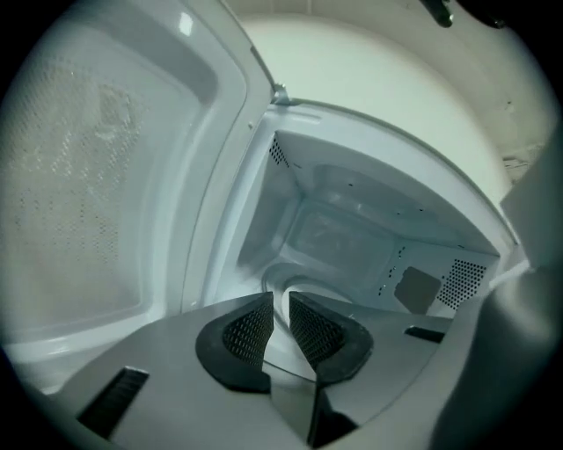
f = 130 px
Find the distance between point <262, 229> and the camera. 8.9 inches
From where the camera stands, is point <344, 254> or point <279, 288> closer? Point <279, 288>
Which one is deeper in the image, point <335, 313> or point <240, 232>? Point <240, 232>
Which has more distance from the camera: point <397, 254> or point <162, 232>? Point <397, 254>
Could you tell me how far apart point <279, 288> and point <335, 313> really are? 5.8 inches
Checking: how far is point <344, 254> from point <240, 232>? 11.7 inches
